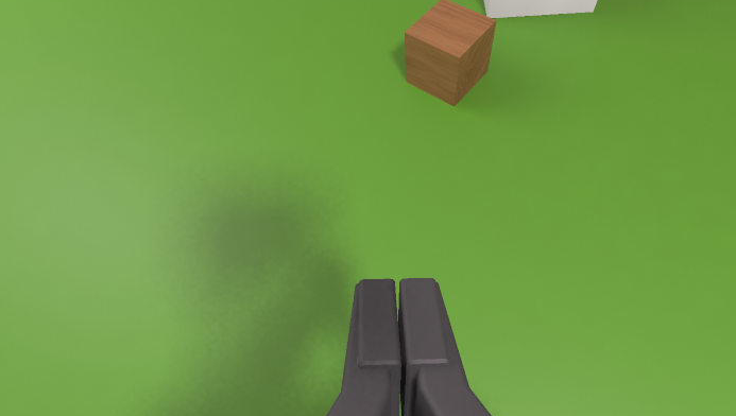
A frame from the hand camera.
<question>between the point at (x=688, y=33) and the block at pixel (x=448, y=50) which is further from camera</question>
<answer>That's the point at (x=688, y=33).</answer>
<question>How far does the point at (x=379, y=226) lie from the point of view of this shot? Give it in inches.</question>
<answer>9.7 inches or so.</answer>
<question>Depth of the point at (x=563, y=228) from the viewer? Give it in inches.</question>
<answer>9.2 inches or so.</answer>
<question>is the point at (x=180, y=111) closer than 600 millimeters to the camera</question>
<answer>yes</answer>
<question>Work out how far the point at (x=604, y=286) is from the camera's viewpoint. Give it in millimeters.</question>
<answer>Roughly 216 millimeters.</answer>
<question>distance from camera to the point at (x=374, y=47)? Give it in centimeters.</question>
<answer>It's about 32.2 centimeters away.</answer>
